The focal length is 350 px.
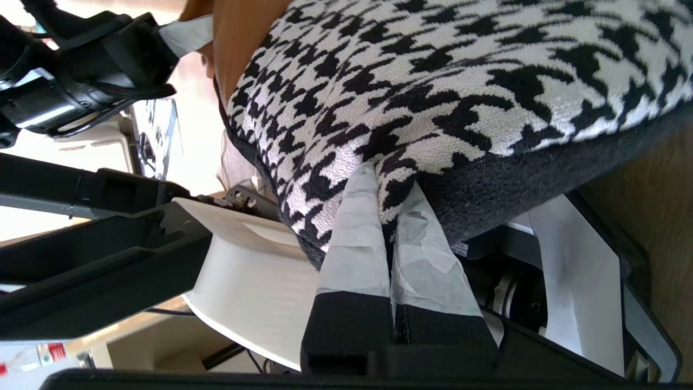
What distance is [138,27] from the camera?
30.5 cm

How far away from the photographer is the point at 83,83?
318 millimetres

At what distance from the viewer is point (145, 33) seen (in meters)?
0.310

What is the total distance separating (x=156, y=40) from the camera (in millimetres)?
316

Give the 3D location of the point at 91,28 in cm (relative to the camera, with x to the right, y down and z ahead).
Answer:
(-22.2, -14.5, 30.1)

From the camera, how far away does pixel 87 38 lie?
30.4 cm

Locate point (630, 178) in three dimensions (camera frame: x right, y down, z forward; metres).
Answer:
(0.454, -0.028, 0.551)

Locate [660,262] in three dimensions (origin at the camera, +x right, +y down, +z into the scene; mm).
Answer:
(487, 104, 534)

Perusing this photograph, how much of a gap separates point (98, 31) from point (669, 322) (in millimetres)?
830

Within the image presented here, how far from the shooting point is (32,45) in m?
0.308

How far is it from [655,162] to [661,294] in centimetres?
20.7

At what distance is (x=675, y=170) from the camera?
1.688ft

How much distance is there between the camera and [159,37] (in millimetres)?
315

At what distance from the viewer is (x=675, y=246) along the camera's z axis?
1.717 ft
